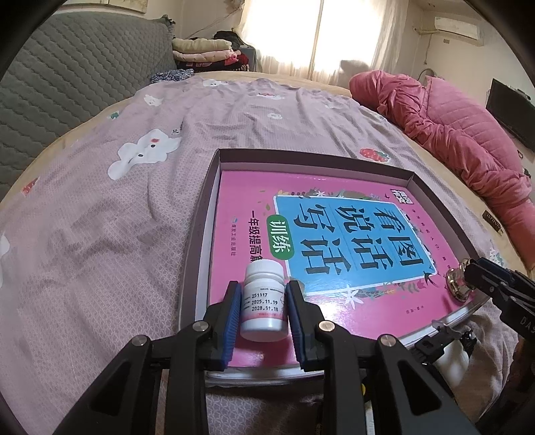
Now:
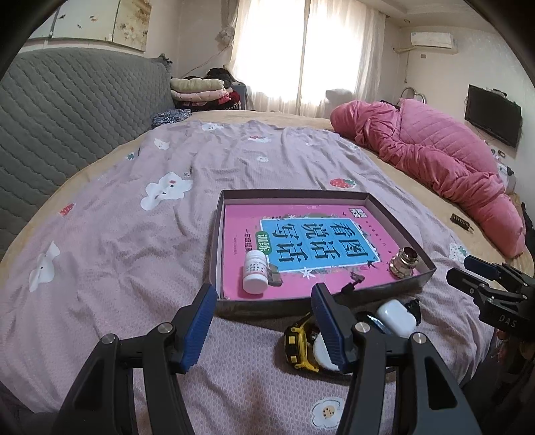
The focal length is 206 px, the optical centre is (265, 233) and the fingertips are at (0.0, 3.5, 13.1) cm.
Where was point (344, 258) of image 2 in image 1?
[398, 268]
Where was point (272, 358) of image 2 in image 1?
out of view
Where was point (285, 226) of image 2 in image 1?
[312, 208]
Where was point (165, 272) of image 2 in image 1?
[123, 284]
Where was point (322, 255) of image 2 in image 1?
[370, 263]
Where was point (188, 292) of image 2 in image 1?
[151, 329]
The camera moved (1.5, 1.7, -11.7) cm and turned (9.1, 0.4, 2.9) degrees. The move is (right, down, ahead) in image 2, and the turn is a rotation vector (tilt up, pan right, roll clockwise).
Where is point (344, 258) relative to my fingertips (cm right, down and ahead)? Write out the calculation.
Match in image 1: (398, 268)
Lens distortion: too large to triangulate
Estimated depth ≈ 27.5 cm
Right of the camera ≈ 11.2 cm
Down from the camera ≈ 3.4 cm
Offset = (right, down, depth) - fingertips = (11.2, 3.4, 27.5) - (0.0, 3.5, 13.1) = (11.2, -0.1, 14.4) cm
Would closing now pinch that exact spot? no
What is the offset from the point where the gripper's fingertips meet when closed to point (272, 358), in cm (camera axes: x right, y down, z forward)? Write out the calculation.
Match in image 1: out of view, so can't triangulate
Estimated depth ≈ 17.0 cm
Right of the camera ≈ 0.7 cm
Down from the camera ≈ 11.8 cm
Offset = (right, down, depth) - fingertips = (0.7, 11.8, 17.0) - (0.0, 3.5, 13.1) = (0.7, 8.3, 3.9) cm
Would closing now pinch that exact spot? no
